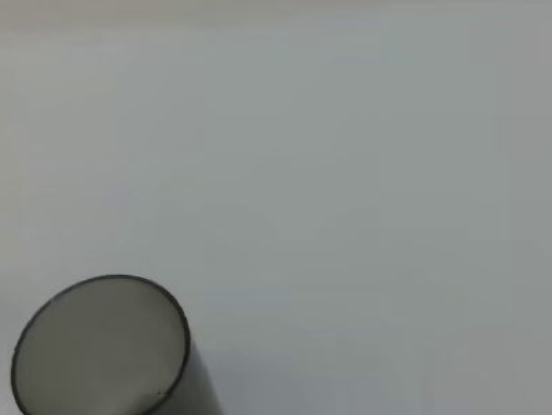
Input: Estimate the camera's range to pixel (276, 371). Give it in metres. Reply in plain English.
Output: Pixel (276, 371) sits 0.404 metres from the camera.
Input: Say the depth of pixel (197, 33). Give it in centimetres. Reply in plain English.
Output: The estimated depth of pixel (197, 33) from the camera is 57.8 centimetres.
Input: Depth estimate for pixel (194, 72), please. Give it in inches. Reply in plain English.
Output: In this image, the depth of pixel (194, 72) is roughly 21.6 inches.
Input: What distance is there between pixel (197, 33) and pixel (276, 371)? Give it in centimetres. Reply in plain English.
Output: A string stretched from pixel (197, 33) to pixel (276, 371) would measure 27.0 centimetres.
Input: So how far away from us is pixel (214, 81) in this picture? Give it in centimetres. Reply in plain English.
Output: Looking through the camera, pixel (214, 81) is about 54.1 centimetres away.
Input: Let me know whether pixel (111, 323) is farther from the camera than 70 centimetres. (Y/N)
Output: N
